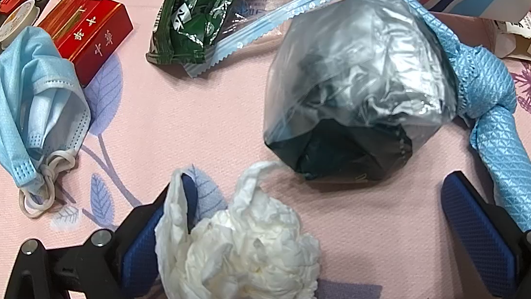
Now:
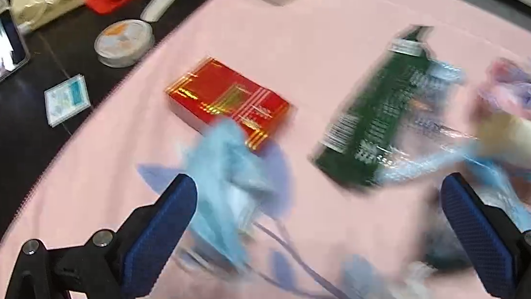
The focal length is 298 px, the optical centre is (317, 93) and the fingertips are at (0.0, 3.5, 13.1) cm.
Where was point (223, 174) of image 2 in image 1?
[19, 85]
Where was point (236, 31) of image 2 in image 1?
out of view
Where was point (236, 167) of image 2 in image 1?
[36, 74]
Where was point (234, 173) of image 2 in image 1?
[34, 81]
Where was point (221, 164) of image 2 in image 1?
[16, 74]
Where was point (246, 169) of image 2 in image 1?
[43, 71]
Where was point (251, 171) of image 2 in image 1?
[47, 71]
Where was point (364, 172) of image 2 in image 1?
[192, 46]
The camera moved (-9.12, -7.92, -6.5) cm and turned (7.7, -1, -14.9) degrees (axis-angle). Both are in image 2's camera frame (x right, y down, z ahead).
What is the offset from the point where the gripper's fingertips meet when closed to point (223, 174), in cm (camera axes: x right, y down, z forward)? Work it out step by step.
Match in image 1: (19, 85)
Lens distortion: too large to triangulate
Depth by eye: about 15.8 cm
Right of the camera: about -5.3 cm
Down from the camera: about 4.6 cm
Offset = (right, down, depth) - fingertips = (-5.3, 4.6, 15.8) - (0.0, 3.5, 13.1) = (-5.3, 1.1, 2.7) cm
Would closing now pinch that exact spot? no
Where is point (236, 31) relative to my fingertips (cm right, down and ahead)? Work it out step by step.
Match in image 1: out of view, so can't triangulate
Depth by eye: about 32.7 cm
Right of the camera: about -9.3 cm
Down from the camera: about -7.1 cm
Offset = (right, down, depth) - fingertips = (-9.3, -7.1, 32.7) - (0.0, 3.5, 13.1) = (-9.3, -10.6, 19.6) cm
Would closing now pinch that exact spot? no
